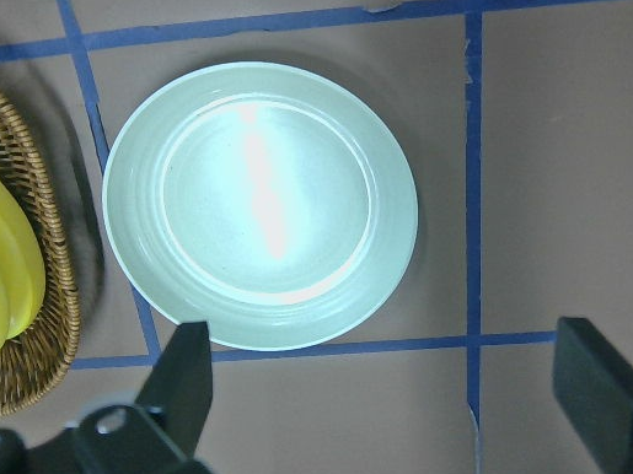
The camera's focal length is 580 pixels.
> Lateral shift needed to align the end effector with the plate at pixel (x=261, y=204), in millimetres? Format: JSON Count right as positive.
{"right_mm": -68}
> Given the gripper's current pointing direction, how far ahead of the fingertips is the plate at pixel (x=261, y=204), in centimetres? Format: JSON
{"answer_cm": 21.8}
